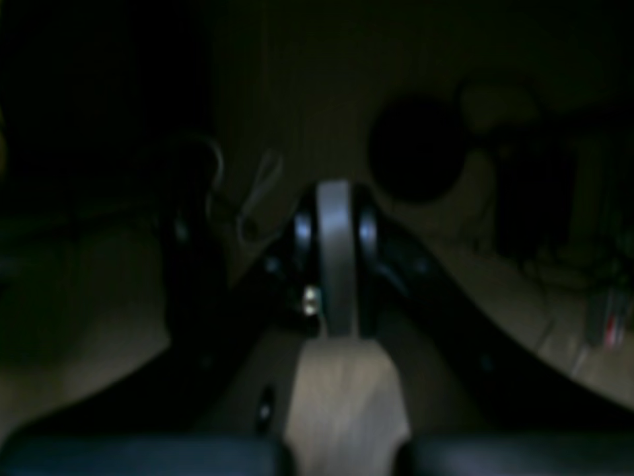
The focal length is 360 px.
Report the point-to-point distance between point <380, 102> and point <401, 47>. (in millimetres) Reply in plain English.
Answer: The estimated distance from point <401, 47> to point <380, 102> is 71 mm.
What's the depth to point <380, 102> (millimetres)? Reply in plain English.
Answer: The camera depth at point <380, 102> is 452 mm.
Report the depth value at point <401, 47>. (in millimetres) Reply in plain English.
Answer: Point <401, 47> sits 443 mm from the camera.
